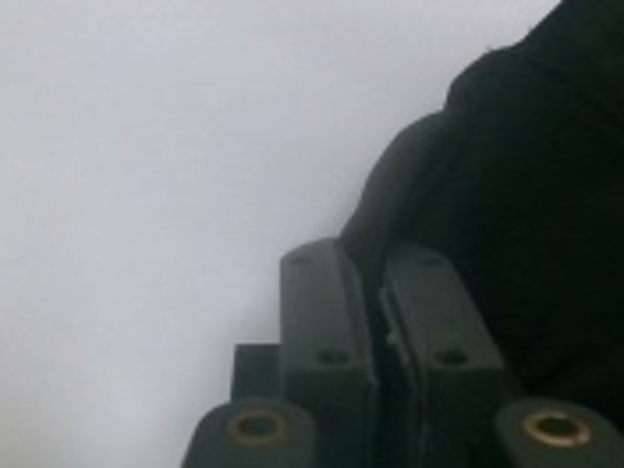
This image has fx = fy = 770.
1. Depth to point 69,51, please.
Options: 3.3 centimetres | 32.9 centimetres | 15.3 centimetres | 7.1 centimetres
15.3 centimetres
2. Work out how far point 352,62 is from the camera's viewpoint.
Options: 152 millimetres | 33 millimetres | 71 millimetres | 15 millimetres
152 millimetres
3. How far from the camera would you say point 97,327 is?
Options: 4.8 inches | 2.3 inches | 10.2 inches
4.8 inches
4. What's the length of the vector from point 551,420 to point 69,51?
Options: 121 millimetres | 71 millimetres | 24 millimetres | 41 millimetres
121 millimetres
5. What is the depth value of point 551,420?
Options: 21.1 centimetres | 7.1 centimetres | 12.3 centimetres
7.1 centimetres
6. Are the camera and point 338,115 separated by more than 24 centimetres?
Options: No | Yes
No
